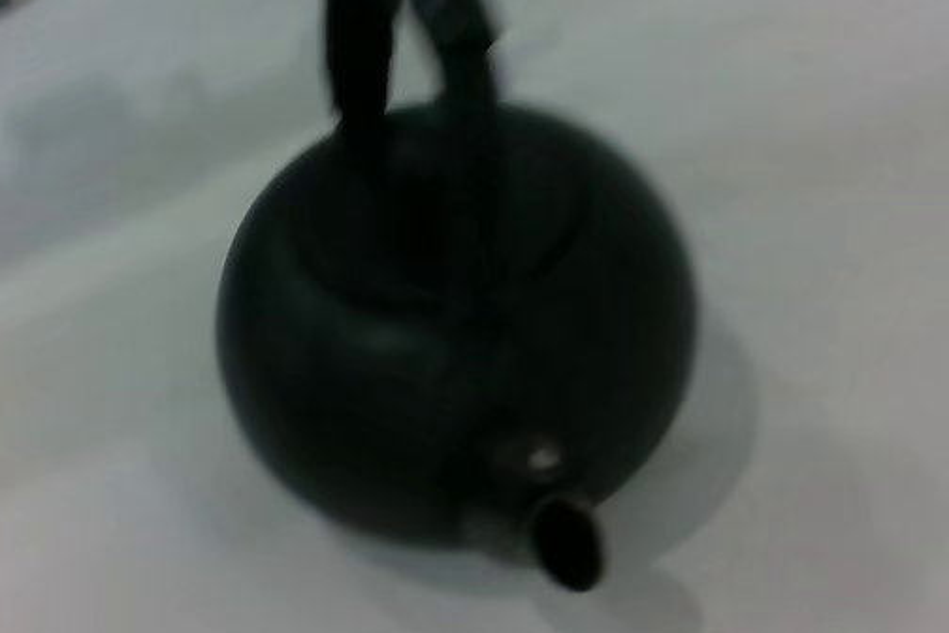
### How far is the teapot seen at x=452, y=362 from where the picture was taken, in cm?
~25.2 centimetres

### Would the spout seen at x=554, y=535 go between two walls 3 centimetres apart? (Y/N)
Y

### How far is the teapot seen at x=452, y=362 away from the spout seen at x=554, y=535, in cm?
~4.3 centimetres

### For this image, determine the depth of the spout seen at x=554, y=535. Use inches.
~9.1 inches

